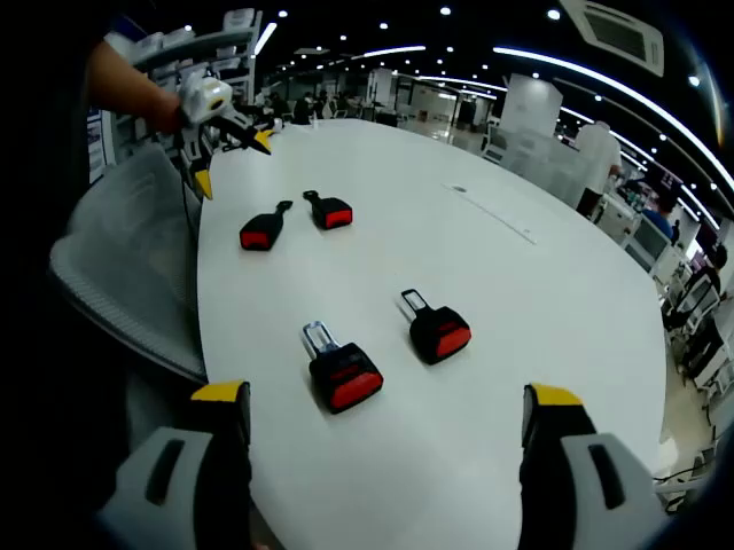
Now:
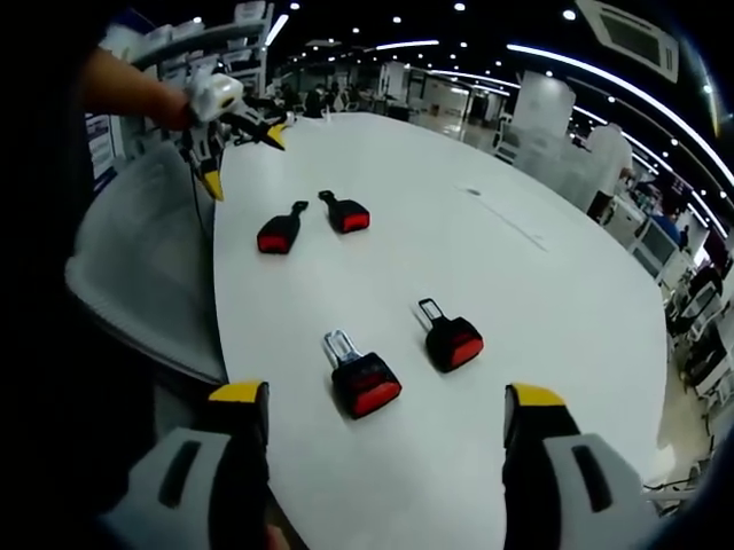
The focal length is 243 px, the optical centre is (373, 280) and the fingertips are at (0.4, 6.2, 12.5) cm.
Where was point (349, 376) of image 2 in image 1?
[327, 367]
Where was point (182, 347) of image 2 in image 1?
[166, 343]
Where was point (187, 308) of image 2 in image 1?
[170, 305]
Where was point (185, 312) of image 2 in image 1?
[168, 308]
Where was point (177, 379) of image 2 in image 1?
[160, 376]
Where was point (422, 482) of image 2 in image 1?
[409, 477]
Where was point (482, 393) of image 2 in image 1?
[471, 385]
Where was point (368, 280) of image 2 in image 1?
[351, 274]
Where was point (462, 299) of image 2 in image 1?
[448, 290]
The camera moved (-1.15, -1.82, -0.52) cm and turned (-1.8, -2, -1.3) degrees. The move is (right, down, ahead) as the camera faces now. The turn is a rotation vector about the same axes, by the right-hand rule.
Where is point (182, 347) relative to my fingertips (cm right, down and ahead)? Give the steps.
Match in image 1: (166, 343)
Lens distortion: too large to triangulate
Depth ≈ 17.5 cm
Right of the camera ≈ -18.5 cm
Down from the camera ≈ 6.6 cm
Offset = (right, down, depth) - fingertips = (-18.5, 6.6, 17.5) - (0.4, 6.2, 12.5) = (-18.9, 0.4, 5.0) cm
If I closed now, would that point be between the fingertips? no
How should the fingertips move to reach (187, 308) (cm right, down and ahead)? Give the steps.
Match in image 1: (170, 305)
Lens distortion: too large to triangulate
Depth ≈ 22.8 cm
Right of the camera ≈ -22.4 cm
Down from the camera ≈ 3.4 cm
Offset = (right, down, depth) - fingertips = (-22.4, 3.4, 22.8) - (0.4, 6.2, 12.5) = (-22.8, -2.8, 10.3) cm
If I closed now, would that point be between the fingertips? no
